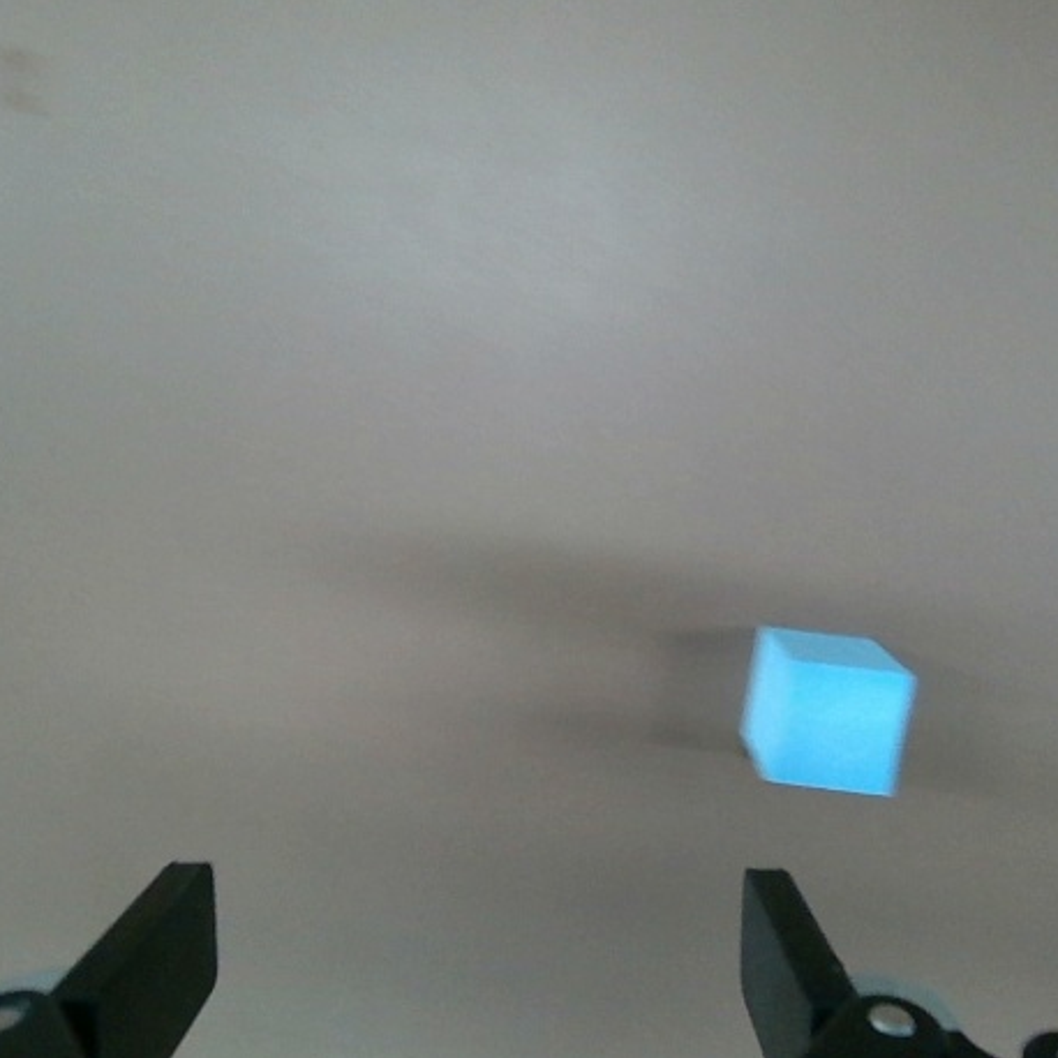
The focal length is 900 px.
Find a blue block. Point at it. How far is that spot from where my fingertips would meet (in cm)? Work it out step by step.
Where the fingertips would meet: at (482, 884), depth ~ 16.4 cm
Blue block: at (825, 710), depth ~ 40.3 cm
Ahead = object depth - fingertip depth = 40.3 - 16.4 = 23.9 cm
Right of the fingertips ~ 14.0 cm
Down from the fingertips ~ 1.2 cm
Total distance = sqrt(ahead**2 + right**2 + down**2) = sqrt(23.9**2 + 14.0**2 + 1.2**2) = 27.7 cm
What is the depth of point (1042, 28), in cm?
40.2
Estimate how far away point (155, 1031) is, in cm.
12.9
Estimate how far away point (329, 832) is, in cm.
49.3
